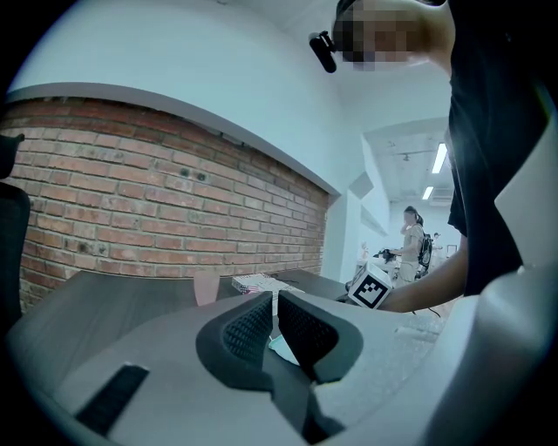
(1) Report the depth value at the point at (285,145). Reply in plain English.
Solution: 25.5 in.
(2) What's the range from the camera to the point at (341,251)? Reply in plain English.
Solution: That's 42.3 in.
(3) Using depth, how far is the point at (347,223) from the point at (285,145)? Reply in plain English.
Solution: About 32.9 in, straight-line.
